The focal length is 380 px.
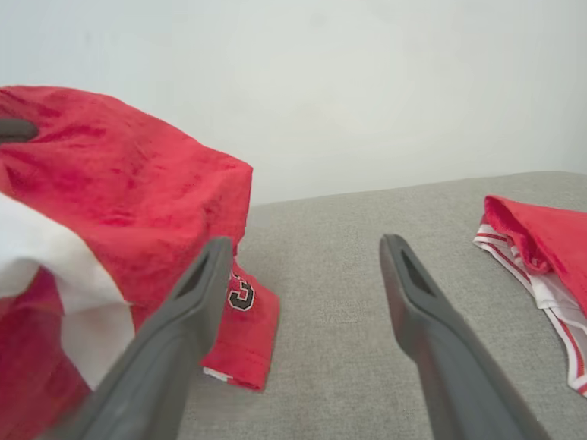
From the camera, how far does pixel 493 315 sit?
24.9 cm

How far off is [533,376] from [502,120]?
51.2 centimetres

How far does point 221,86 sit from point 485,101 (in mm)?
424

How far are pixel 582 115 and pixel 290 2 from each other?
503mm

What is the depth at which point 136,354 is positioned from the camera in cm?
7.3

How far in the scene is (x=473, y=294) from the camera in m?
0.270

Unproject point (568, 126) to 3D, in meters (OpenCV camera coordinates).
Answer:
(0.459, -0.158, 0.595)

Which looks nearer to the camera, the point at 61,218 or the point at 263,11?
the point at 61,218

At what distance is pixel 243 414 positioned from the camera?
220mm

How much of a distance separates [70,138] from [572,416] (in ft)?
0.984

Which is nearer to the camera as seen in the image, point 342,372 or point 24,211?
point 24,211

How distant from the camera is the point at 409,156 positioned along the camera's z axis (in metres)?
0.637

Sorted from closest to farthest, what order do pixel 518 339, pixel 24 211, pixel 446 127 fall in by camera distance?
1. pixel 24 211
2. pixel 518 339
3. pixel 446 127

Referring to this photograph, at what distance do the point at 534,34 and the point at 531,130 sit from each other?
0.147m

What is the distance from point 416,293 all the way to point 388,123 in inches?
22.49

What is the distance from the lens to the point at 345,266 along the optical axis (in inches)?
12.79

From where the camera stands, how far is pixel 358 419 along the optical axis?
205 mm

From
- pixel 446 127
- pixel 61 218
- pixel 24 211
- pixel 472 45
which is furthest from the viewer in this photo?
pixel 446 127

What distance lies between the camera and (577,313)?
0.228 meters

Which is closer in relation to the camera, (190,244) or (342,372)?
(190,244)

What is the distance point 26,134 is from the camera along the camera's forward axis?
0.626ft

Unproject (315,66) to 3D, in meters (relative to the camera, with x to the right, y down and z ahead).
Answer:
(0.035, -0.238, 0.588)

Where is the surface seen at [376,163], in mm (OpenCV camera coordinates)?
(144, -99, 645)
